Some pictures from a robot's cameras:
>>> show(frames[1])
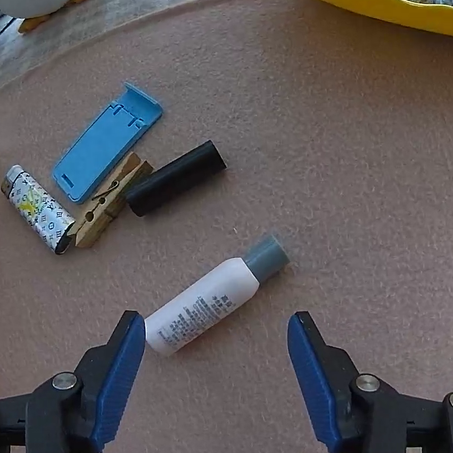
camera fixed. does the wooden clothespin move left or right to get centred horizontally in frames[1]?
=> right
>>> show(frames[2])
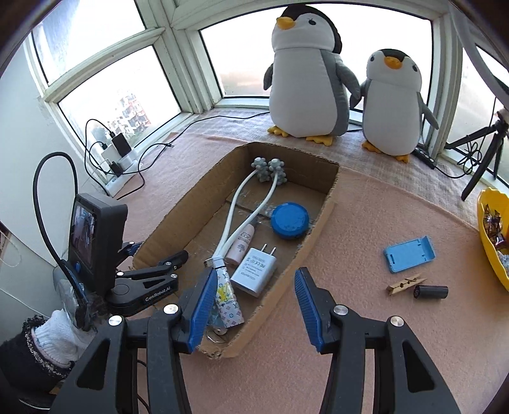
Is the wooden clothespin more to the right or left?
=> right
